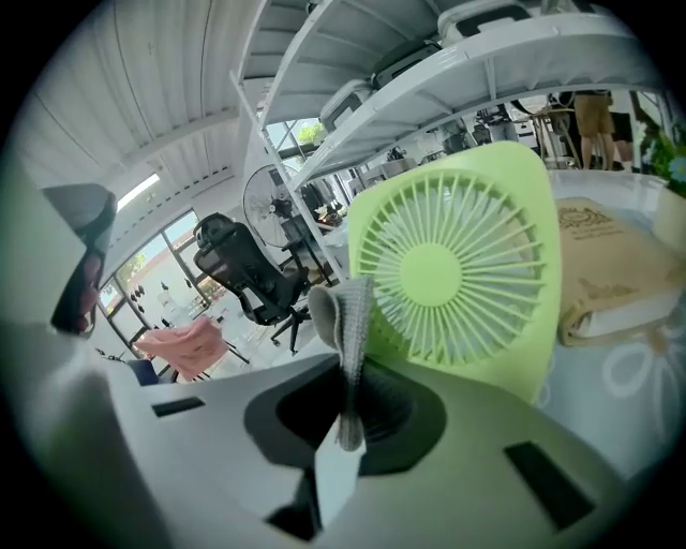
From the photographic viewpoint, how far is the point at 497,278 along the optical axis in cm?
6.0

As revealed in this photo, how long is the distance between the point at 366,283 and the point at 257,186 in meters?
4.295

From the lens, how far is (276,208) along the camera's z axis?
1388mm

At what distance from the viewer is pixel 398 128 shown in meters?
0.611

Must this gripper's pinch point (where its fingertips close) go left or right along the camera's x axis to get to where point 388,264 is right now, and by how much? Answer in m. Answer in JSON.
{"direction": "right", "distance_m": 0.033}

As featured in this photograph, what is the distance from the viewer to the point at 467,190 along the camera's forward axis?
66 mm

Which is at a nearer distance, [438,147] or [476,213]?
[476,213]

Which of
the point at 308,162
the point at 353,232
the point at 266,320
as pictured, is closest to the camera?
the point at 353,232

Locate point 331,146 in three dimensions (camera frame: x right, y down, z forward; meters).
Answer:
(-0.064, -0.451, 0.489)

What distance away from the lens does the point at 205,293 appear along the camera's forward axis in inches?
112.89

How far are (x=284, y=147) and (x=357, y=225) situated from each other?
5.397 meters

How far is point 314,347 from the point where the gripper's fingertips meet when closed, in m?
0.118

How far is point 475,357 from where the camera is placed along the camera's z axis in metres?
0.067

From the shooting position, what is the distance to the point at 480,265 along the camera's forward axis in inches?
2.58

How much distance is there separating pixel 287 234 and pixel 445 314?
386.8 cm

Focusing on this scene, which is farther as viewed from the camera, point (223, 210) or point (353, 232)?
point (223, 210)

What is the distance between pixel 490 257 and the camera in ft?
0.204

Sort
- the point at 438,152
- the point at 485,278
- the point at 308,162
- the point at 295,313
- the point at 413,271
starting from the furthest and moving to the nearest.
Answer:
the point at 438,152 > the point at 295,313 > the point at 308,162 > the point at 413,271 > the point at 485,278

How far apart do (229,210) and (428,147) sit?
4.888 meters

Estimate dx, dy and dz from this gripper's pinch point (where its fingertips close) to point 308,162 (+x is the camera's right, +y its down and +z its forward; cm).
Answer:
(-17.7, -53.9, 51.3)

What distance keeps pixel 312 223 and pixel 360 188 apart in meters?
1.725

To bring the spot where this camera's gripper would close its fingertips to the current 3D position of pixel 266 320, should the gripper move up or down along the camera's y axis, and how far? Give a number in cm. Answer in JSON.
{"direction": "down", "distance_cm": 30.1}

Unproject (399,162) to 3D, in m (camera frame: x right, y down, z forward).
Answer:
(0.726, -1.612, 2.042)

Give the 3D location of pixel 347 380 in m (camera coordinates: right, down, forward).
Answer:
(-0.001, 0.064, 0.085)

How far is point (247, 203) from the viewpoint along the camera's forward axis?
10.039ft

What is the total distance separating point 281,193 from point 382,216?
14.057 feet

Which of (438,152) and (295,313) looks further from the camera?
(438,152)
